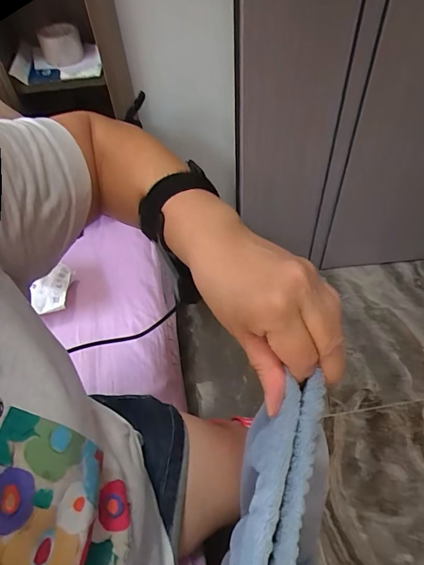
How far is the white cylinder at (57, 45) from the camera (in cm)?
87.0
